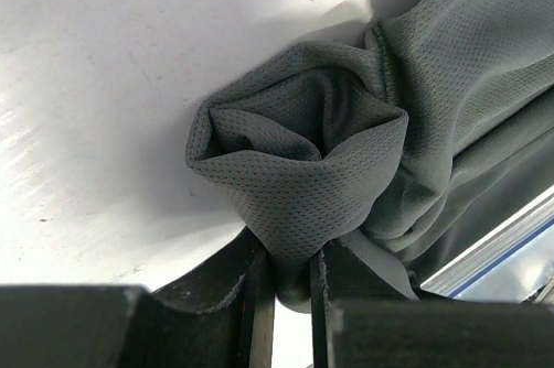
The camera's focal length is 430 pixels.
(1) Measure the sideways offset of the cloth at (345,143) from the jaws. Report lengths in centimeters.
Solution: right by 1.4
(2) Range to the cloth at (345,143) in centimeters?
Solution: 11.4
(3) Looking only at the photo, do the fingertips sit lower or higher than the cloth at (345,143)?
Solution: lower
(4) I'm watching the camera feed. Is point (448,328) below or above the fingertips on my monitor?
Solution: below
